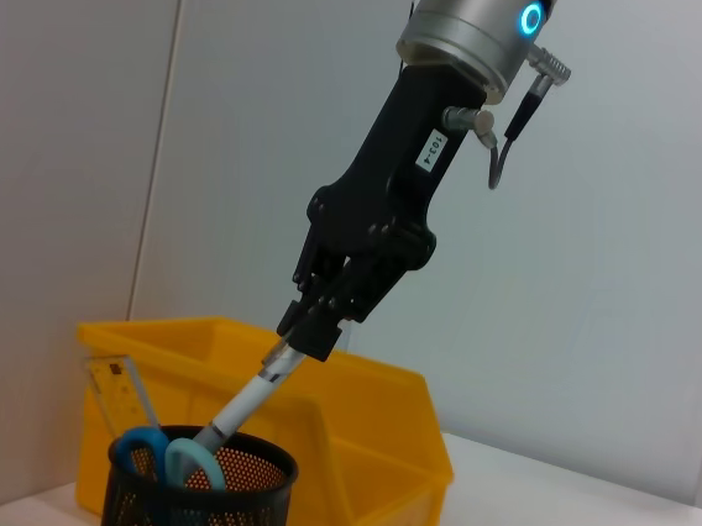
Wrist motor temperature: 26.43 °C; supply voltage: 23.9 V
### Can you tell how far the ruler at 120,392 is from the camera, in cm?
approximately 32.9 centimeters

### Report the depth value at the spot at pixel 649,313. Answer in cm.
approximately 78.1 centimeters

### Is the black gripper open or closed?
Closed around a white object

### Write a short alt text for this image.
Robot arm reaching into a black mesh desk cup beside a yellow bin.

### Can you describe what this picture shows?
A black and silver robot arm holds a white pen-like object over a black mesh cup with blue and teal handles sticking out, in front of a yellow plastic bin.

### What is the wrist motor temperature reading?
26.43 °C

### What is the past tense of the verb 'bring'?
Brought

